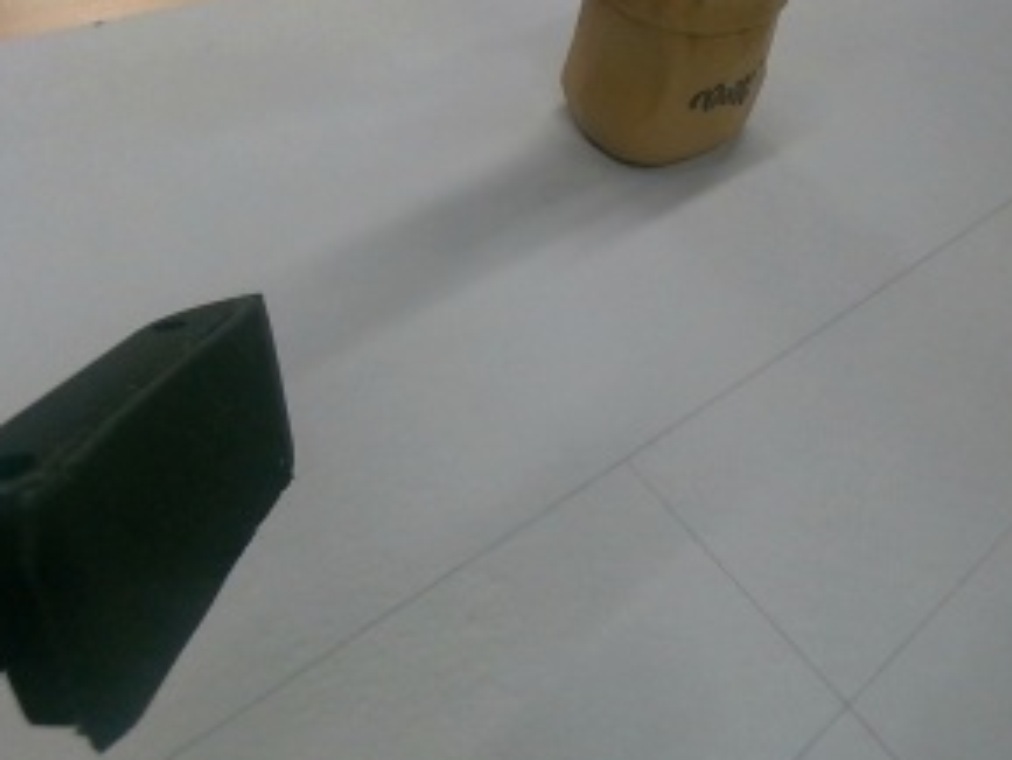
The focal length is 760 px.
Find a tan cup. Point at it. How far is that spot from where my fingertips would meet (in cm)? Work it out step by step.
Where the fingertips would meet: at (649, 359), depth: about 10.8 cm
Tan cup: at (663, 68), depth: about 28.2 cm
Ahead = object depth - fingertip depth = 28.2 - 10.8 = 17.4 cm
Right of the fingertips: about 1.3 cm
Down from the fingertips: about -11.6 cm
Total distance = sqrt(ahead^2 + right^2 + down^2) = sqrt(17.4^2 + 1.3^2 + (-11.6)^2) = 21.0 cm
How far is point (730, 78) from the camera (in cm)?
29.6
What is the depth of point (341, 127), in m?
0.31
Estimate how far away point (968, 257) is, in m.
0.32
